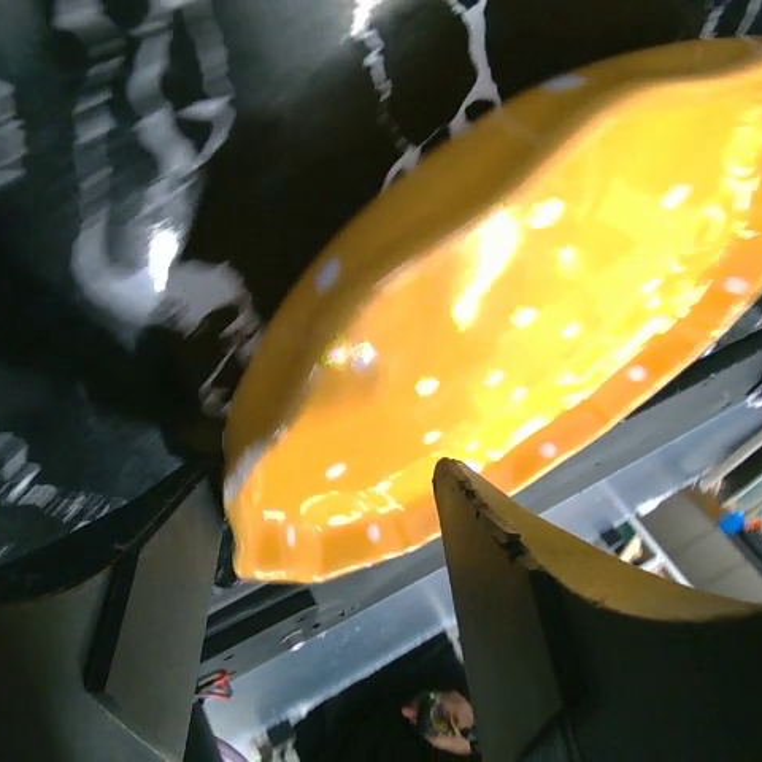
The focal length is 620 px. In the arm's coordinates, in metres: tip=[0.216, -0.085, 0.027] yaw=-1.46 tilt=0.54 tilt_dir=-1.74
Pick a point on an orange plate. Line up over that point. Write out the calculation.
Orange plate: pixel (565, 253)
Spot straight below the gripper: (312, 433)
Offset right in the picture ≈ 0.071 m
Offset up in the picture ≈ 0.028 m
Picture right, in the arm's axes = (cos(yaw), sin(yaw)) = (cos(-1.46), sin(-1.46)) = (0.111, -0.994)
Picture up, in the arm's axes = (-sin(yaw), cos(yaw)) = (0.994, 0.111)
Move = offset right × picture right + offset up × picture up = 0.071 × (0.111, -0.994) + 0.028 × (0.994, 0.111) = (0.036, -0.067) m
Target = tip + move = (0.216, -0.085) + (0.036, -0.067) = (0.252, -0.152) m
Distance to move = √(0.036² + (-0.067)²) = 0.076 m
Lined up to begin with (within 0.02 m)? 0.076 ≥ 0.02, so no
